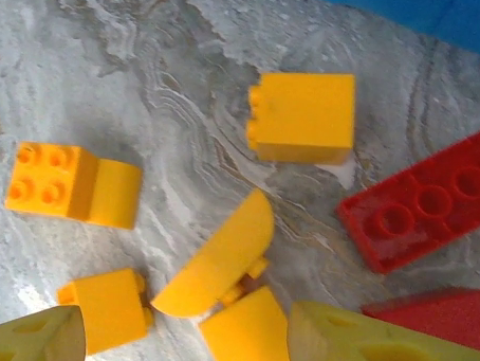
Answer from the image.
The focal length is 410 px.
> In standard image pixel coordinates, would the check x(the red lego located at (463,187)) > x(the yellow lego located at (301,123)) pass? Format: JSON
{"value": "yes"}
> Which direction, left or right, in the image should the red lego located at (463,187) be carried to place it onto the yellow lego located at (301,123)? Format: JSON
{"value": "left"}
